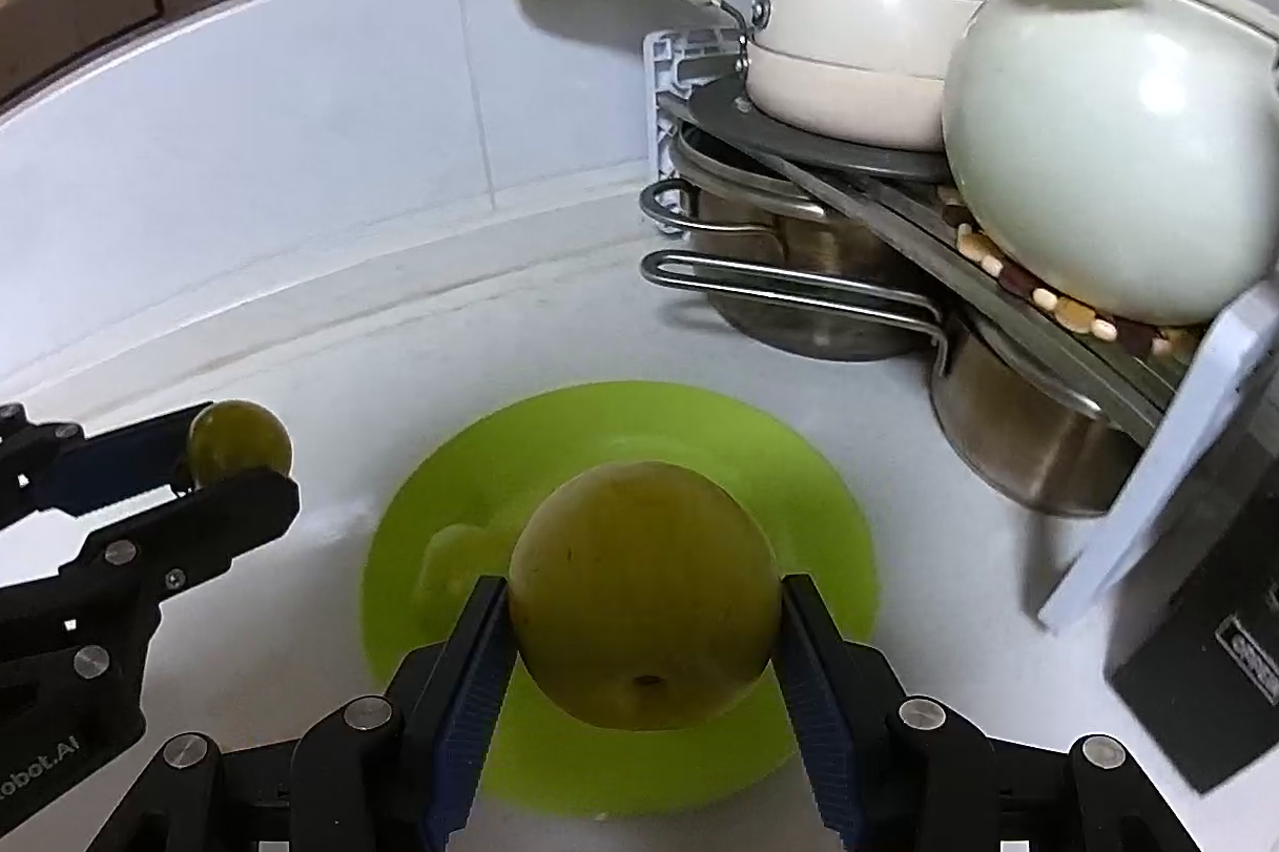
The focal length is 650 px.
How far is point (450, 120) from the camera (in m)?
0.400
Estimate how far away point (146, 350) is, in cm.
38.1
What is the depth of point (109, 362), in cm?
37.0
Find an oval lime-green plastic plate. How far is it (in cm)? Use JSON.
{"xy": [549, 761], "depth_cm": 20.5}
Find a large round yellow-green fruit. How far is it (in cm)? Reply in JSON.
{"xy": [642, 581], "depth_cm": 9.7}
